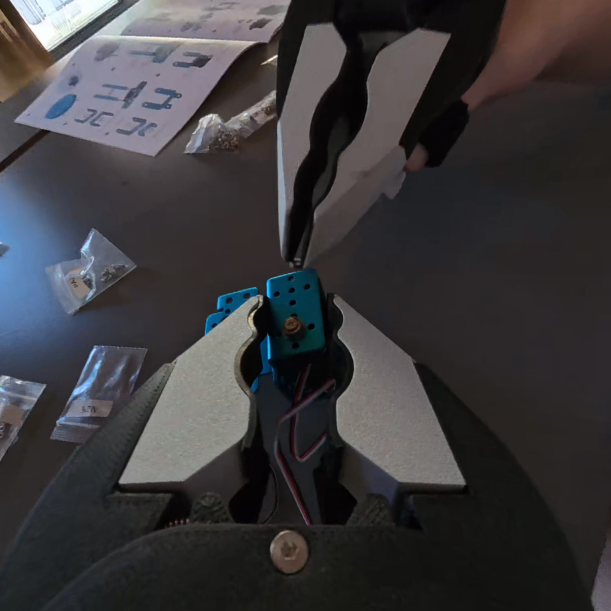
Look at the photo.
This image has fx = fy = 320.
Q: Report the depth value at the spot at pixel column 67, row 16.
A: 112.4 in.
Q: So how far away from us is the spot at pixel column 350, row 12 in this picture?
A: 5.9 in.
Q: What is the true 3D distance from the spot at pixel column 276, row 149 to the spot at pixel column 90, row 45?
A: 15.8 in.
